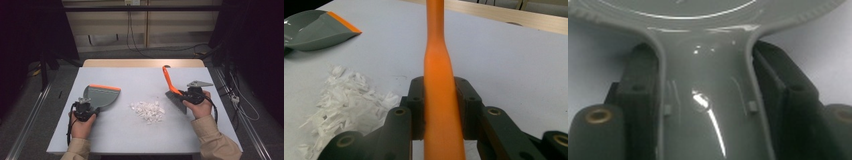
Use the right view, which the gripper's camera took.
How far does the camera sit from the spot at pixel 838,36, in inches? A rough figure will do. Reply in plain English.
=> The spot at pixel 838,36 lies at roughly 6 inches from the camera.
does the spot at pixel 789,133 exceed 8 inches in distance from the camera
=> no
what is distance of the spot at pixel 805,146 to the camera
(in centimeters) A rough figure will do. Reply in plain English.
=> The range from the camera to the spot at pixel 805,146 is 8 centimeters.
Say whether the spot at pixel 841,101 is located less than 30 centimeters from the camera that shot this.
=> yes
